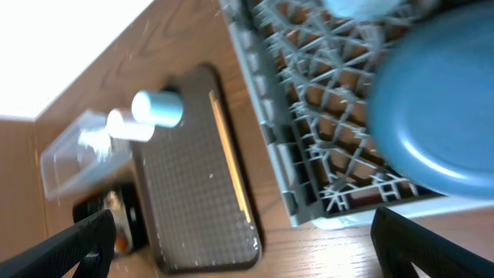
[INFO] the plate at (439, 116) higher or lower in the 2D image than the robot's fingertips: Higher.
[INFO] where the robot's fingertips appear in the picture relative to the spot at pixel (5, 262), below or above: Above.
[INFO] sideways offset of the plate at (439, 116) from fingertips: 0.18 m to the right.
